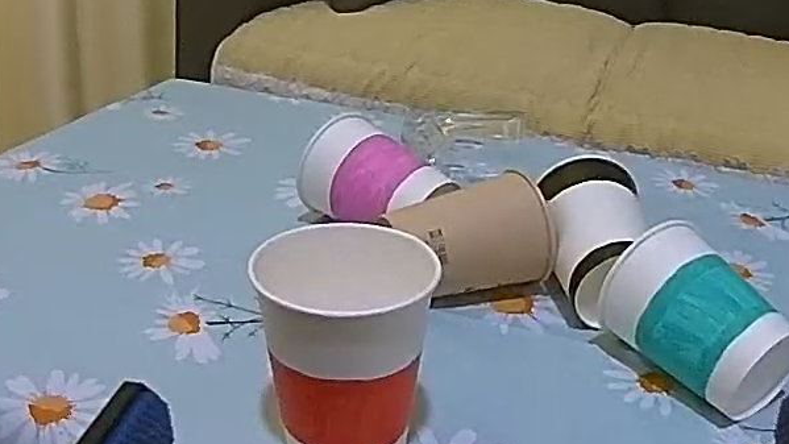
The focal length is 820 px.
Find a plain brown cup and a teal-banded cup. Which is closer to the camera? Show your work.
Plain brown cup: at (478, 231), depth ≈ 44.2 cm
Teal-banded cup: at (700, 320), depth ≈ 36.6 cm
Compare the depths: 36.6 < 44.2
Closer to the camera: teal-banded cup
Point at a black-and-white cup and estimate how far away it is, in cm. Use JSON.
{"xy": [592, 224], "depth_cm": 44.2}
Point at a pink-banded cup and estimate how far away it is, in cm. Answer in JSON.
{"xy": [364, 166], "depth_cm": 50.3}
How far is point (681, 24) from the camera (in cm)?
137.2
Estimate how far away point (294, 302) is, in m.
0.306
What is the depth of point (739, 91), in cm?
106.8
